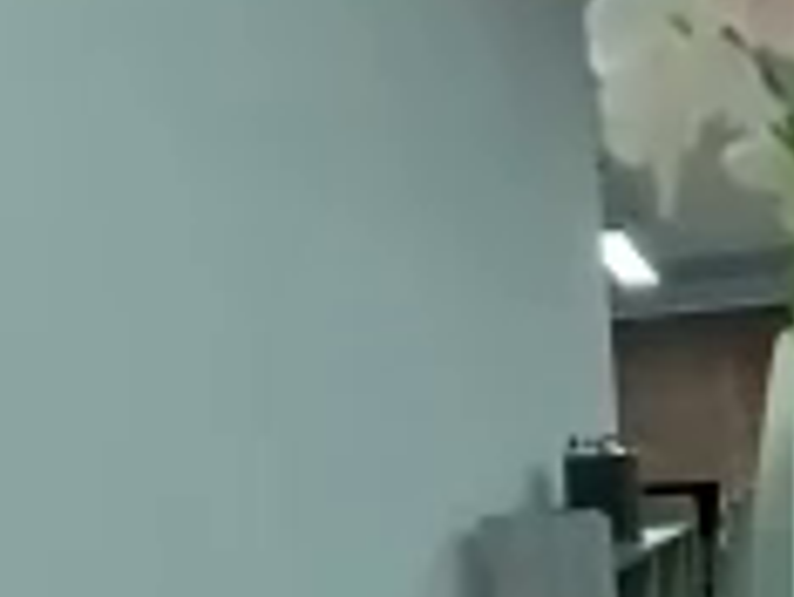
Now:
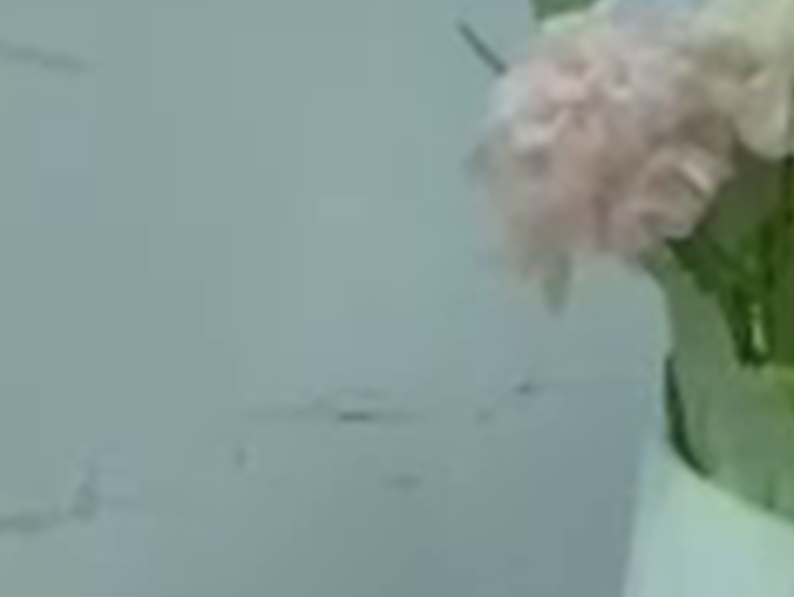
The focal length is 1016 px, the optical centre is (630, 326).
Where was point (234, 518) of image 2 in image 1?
out of view
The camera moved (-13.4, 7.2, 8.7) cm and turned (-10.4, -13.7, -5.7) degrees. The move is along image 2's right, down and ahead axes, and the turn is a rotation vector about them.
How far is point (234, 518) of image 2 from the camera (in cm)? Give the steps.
Match in image 1: out of view, so can't triangulate
Depth ≈ 26.1 cm
